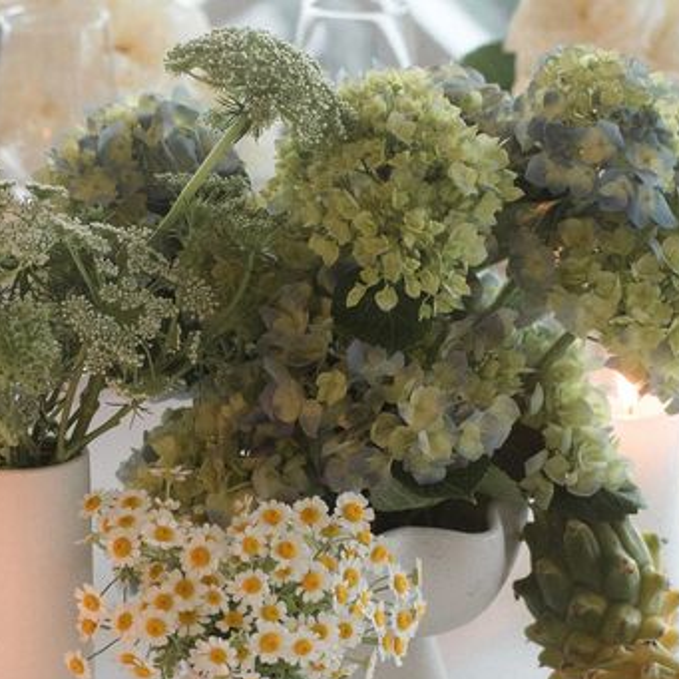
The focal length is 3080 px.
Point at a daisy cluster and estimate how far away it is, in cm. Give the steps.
Position in the image: (245, 598)
Edges: (82, 586), (421, 610)
Size in the image = sqrt((421 - 82)^2 + (610 - 586)^2) = 340 px
Physical size: about 14.3 cm
Depth = focal length * physical size / size in the image = 3080 * 14.3 / 340 = 129.5 cm
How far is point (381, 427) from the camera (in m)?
1.327
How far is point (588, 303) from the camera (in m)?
1.328
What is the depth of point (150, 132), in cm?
138.9
